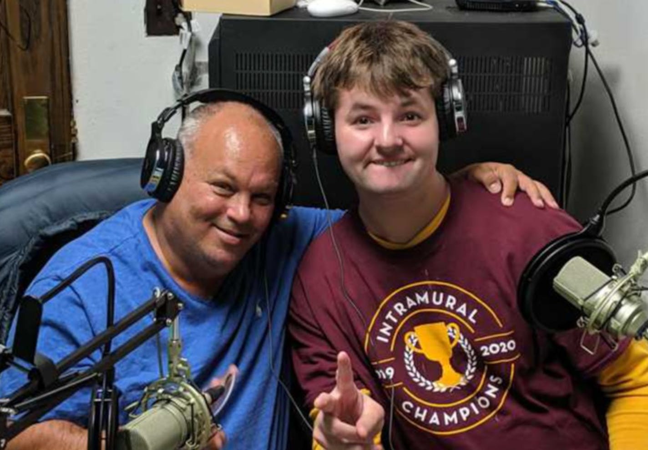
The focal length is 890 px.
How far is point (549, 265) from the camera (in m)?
1.092
